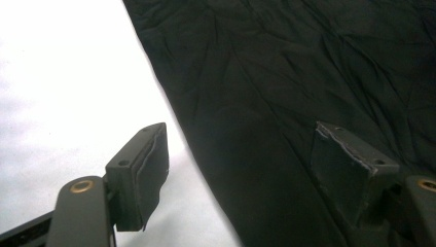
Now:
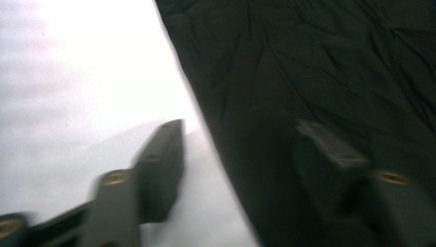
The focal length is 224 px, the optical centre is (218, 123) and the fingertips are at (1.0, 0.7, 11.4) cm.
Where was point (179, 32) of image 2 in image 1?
[153, 45]
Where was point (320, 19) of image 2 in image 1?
[279, 28]
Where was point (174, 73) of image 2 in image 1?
[149, 82]
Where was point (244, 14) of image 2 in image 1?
[213, 26]
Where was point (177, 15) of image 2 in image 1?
[150, 30]
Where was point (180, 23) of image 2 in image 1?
[153, 36]
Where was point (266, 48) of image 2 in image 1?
[233, 56]
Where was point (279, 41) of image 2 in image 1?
[243, 49]
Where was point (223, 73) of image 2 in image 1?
[194, 80]
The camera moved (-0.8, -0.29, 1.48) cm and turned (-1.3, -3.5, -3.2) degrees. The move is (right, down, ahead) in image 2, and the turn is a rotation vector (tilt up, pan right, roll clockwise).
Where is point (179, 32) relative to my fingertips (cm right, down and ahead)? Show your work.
Same point in image 1: (153, 45)
Lens distortion: small
Without the rotation = (153, 45) rotated by (1.3, 3.5, 3.2) degrees = (172, 37)
Disparity in x = 172 - 179 = -7 px, too small to triangulate
Depth by eye ~ 14.2 cm
Right of the camera = (x - centre x) * depth / focal length = (179 - 218) * 14.2 / 224 = -2.5 cm
Down from the camera = (y - centre y) * depth / focal length = (32 - 123) * 14.2 / 224 = -5.8 cm
Offset = (right, down, depth) - fingertips = (-2.5, -5.8, 14.2) - (1.0, 0.7, 11.4) = (-3.5, -6.5, 2.8) cm
Between the fingers? no
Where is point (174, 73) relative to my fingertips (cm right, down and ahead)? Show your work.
Same point in image 1: (149, 82)
Lens distortion: small
Without the rotation = (149, 82) rotated by (1.3, 3.5, 3.2) degrees = (166, 74)
Disparity in x = 166 - 174 = -8 px, too small to triangulate
Depth by eye ~ 12.8 cm
Right of the camera = (x - centre x) * depth / focal length = (174 - 218) * 12.8 / 224 = -2.5 cm
Down from the camera = (y - centre y) * depth / focal length = (73 - 123) * 12.8 / 224 = -2.9 cm
Offset = (right, down, depth) - fingertips = (-2.5, -2.9, 12.8) - (1.0, 0.7, 11.4) = (-3.5, -3.6, 1.4) cm
Between the fingers? no
